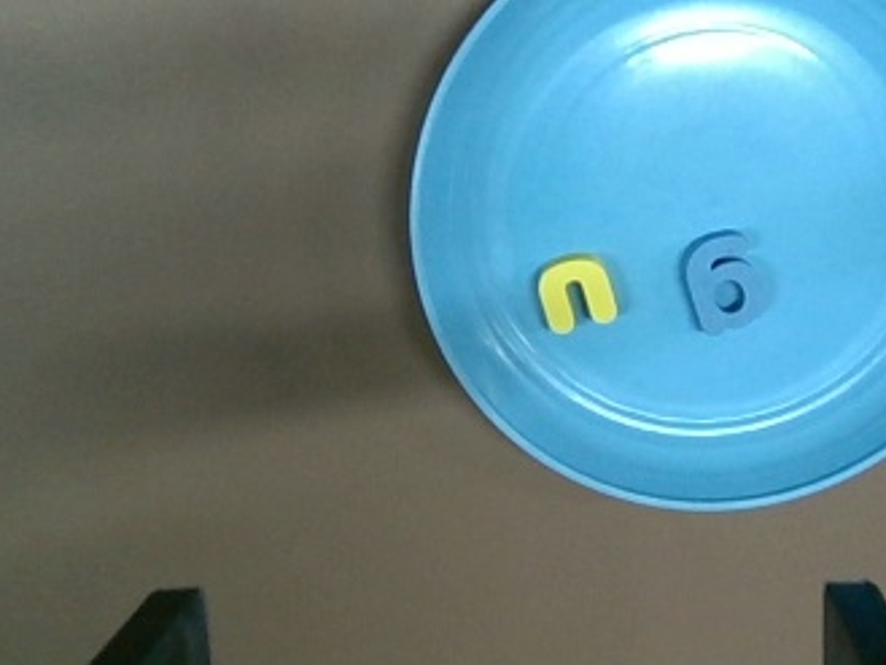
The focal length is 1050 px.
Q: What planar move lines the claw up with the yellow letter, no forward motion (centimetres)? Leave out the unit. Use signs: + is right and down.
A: (0.9, -2.2)
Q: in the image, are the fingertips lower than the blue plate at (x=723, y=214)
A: yes
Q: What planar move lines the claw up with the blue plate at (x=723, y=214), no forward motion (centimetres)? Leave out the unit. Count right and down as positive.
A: (5.7, -4.0)
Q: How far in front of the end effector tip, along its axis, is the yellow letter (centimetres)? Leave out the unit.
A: 18.2
